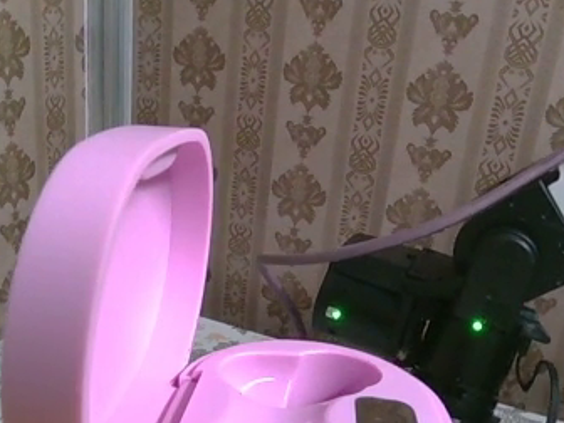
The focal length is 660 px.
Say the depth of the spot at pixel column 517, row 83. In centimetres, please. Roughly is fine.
65

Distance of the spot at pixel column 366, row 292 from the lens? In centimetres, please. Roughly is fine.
41

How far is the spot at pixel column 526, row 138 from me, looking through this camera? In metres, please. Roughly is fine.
0.66

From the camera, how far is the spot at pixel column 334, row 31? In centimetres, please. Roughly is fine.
71

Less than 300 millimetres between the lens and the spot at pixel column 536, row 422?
no

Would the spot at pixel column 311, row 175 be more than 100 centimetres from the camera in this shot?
no

